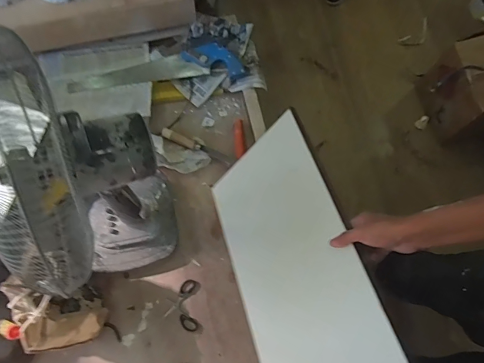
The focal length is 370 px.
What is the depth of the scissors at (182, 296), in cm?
95.8
